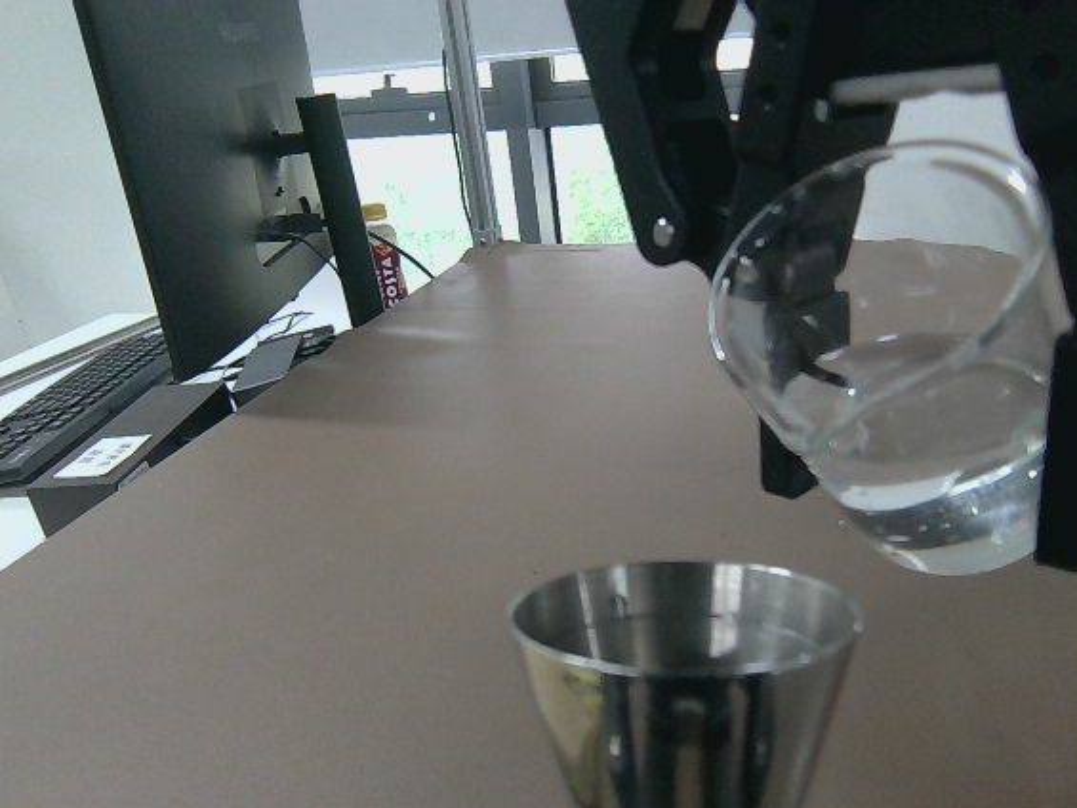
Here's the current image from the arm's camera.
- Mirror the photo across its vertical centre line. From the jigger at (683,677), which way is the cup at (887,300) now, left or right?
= left
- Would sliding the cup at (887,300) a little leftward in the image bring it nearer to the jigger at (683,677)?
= yes
